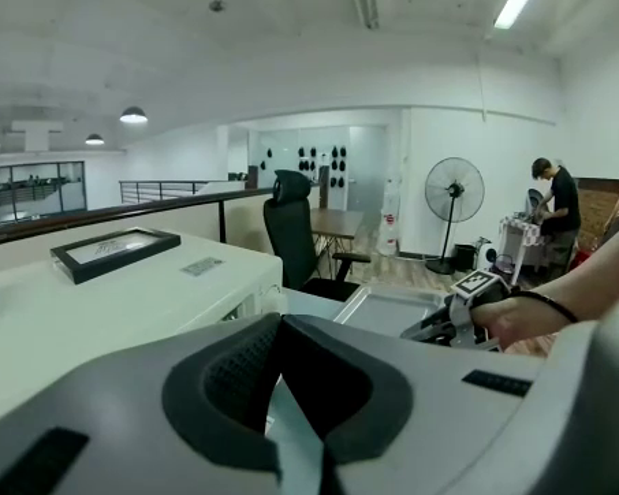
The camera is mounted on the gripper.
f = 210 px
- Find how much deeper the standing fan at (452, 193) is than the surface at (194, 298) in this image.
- Around 2.1 m deeper.
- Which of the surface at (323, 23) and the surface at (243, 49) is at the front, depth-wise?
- Closer: the surface at (323, 23)
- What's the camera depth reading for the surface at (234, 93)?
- Its depth is about 2.8 m.
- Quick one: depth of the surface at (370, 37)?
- Looks like 2.0 m.
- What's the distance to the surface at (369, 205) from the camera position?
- That's 4.7 m.
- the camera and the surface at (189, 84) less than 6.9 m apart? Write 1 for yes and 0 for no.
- 1
